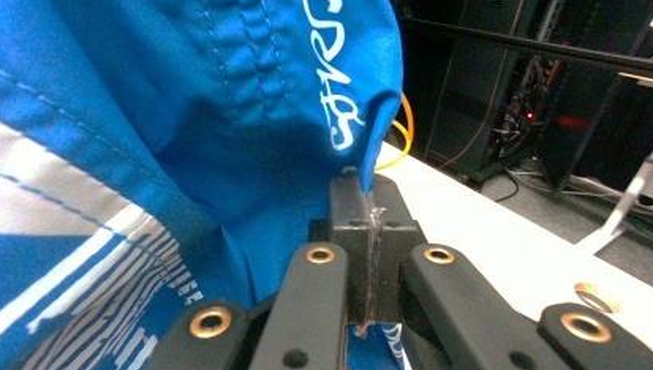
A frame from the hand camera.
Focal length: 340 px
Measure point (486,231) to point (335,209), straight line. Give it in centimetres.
About 50.9 centimetres.

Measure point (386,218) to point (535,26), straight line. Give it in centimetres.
About 213.7 centimetres.

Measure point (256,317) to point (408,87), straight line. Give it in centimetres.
About 167.9 centimetres.

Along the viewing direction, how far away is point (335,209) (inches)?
About 3.5 inches.

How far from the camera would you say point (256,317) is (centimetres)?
About 6.4 centimetres.

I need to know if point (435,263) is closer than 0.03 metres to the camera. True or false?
False.

